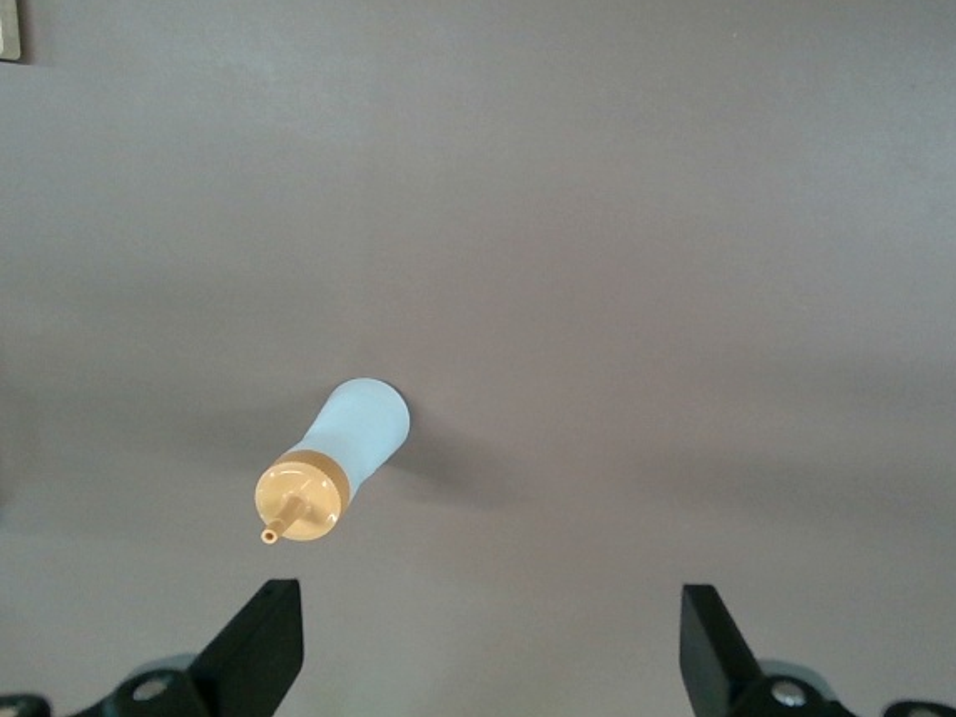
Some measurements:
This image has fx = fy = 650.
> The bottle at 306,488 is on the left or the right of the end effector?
left
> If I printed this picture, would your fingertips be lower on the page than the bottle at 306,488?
yes
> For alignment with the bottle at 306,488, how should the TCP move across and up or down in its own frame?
left by 12.4 cm / down by 3.9 cm
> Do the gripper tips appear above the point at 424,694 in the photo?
yes
